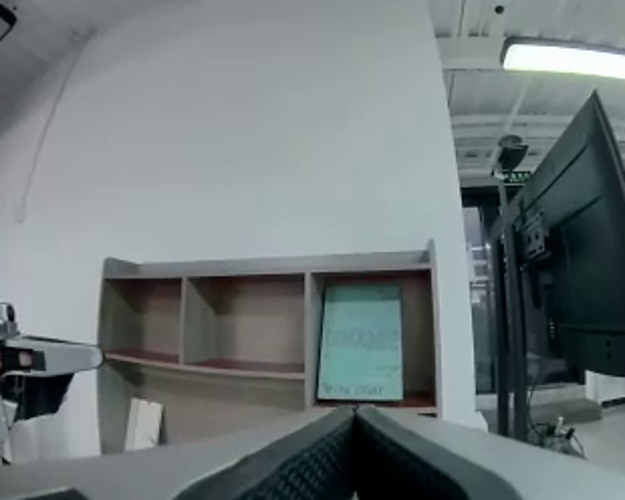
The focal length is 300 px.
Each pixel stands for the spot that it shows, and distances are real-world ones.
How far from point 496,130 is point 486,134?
0.339ft

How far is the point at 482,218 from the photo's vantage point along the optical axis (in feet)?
10.216

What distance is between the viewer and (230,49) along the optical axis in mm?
1048

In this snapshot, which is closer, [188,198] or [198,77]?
[188,198]

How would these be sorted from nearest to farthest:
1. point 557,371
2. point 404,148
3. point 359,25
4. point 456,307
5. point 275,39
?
point 456,307 → point 404,148 → point 359,25 → point 275,39 → point 557,371

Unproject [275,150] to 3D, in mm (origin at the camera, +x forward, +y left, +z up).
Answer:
(869, 113, 291)

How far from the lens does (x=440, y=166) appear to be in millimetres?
727

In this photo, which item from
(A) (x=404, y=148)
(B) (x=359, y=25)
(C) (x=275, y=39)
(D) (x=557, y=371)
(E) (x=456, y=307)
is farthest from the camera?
(D) (x=557, y=371)

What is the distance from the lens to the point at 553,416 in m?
2.148

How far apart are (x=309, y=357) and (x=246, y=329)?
253mm

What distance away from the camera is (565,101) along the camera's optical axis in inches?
72.56

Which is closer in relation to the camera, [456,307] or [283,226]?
[456,307]

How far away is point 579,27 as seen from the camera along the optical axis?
47.94 inches

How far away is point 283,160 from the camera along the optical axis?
2.800 ft

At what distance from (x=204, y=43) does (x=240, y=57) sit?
250 millimetres

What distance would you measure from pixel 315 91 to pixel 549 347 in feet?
3.832

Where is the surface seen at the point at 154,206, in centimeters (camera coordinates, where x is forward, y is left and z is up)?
(95.7, 52.1, 14.1)

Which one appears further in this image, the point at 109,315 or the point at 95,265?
the point at 95,265

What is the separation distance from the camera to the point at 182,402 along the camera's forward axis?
2.598 feet

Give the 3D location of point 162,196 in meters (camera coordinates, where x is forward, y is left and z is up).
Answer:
(0.956, 0.493, 0.173)

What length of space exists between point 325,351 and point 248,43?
43.77 inches

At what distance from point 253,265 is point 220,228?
0.513ft

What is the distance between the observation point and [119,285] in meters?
0.849
